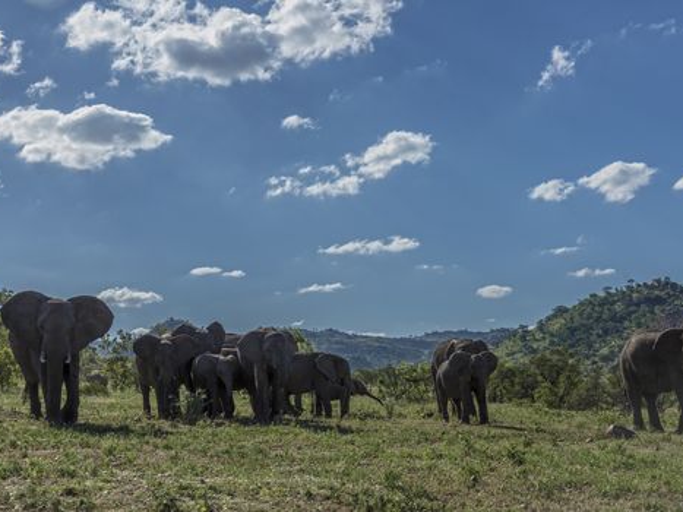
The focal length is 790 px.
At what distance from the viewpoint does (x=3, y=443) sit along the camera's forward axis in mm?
20728

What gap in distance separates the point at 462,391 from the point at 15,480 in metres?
19.7

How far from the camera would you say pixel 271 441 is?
2332cm

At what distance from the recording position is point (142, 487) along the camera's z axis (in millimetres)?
15941

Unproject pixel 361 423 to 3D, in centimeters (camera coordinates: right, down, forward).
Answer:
(79, 640, 3027)

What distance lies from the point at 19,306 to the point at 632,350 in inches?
973

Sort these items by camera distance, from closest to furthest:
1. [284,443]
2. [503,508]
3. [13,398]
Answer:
[503,508] → [284,443] → [13,398]

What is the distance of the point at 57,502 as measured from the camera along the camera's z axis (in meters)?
14.4

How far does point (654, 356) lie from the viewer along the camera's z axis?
3292 centimetres

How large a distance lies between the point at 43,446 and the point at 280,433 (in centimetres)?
717

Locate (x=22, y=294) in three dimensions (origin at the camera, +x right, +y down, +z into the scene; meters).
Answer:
(-11.19, 1.36, 28.16)

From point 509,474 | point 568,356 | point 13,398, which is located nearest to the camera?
point 509,474

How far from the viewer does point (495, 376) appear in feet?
222

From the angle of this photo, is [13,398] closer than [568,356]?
Yes

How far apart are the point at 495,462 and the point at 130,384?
5153 centimetres

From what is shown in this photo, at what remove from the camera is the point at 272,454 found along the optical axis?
68.4 feet

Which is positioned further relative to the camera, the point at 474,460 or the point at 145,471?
the point at 474,460

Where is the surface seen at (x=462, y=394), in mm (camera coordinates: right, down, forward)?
(4959, 5645, 32214)

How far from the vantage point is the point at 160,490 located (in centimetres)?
1547

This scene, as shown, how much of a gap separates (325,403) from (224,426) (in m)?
8.41

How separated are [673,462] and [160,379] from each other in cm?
1843

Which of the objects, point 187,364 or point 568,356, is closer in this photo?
point 187,364

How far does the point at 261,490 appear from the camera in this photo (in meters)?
15.9
